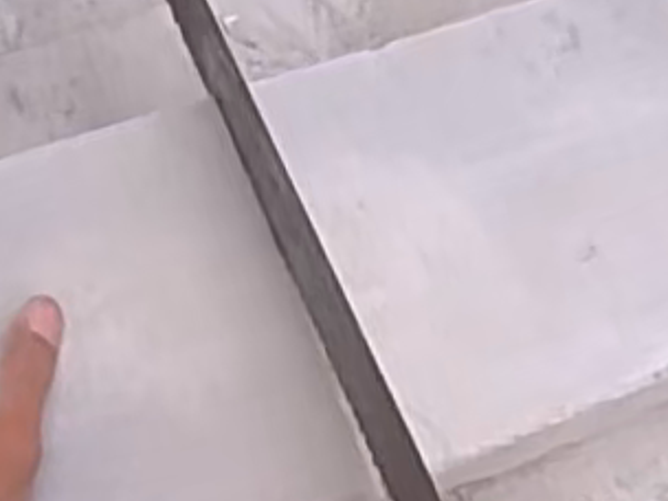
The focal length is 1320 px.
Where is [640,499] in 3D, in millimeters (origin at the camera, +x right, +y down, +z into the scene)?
(139, 112, 619)

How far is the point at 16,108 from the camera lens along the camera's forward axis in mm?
669

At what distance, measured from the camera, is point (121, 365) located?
543 millimetres

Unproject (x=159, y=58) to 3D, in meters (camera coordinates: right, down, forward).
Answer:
(-0.092, -0.101, 0.687)

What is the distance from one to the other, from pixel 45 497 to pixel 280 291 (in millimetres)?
127

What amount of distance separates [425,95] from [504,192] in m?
0.058

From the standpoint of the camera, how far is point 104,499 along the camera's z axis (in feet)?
1.697

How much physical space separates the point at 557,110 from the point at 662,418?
0.153m

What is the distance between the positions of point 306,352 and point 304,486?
2.16 inches

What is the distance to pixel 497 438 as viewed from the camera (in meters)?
0.548

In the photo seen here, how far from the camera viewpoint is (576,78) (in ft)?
2.021

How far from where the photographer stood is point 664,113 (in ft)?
2.007

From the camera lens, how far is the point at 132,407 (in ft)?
1.762

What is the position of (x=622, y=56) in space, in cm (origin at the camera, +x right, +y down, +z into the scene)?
(13.7, -9.2, 62.3)

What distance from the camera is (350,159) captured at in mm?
583

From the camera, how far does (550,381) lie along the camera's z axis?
0.561 m
